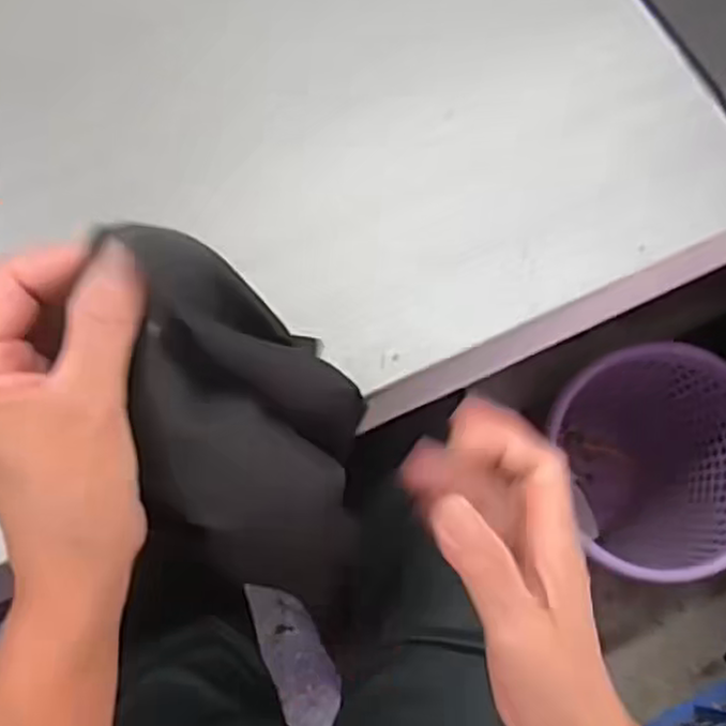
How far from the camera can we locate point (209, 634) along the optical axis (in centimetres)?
54.6

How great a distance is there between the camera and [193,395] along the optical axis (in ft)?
0.895

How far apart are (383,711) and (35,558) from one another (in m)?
0.286

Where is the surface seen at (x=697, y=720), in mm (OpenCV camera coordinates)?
(424, 466, 935)

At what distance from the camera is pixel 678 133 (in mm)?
483

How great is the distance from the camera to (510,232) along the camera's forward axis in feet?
1.487

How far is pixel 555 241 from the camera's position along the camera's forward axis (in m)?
0.452

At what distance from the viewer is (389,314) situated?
42.1cm

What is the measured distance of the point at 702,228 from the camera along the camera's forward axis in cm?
46.4

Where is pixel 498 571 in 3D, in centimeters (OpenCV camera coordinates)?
(5.3, 8.8, 30.1)

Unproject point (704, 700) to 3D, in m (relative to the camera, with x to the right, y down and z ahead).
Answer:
(0.447, 0.458, 0.974)

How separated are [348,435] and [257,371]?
5.4cm

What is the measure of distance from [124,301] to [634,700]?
42.59 inches

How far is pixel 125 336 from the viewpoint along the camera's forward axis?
0.851ft

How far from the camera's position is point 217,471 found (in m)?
0.275
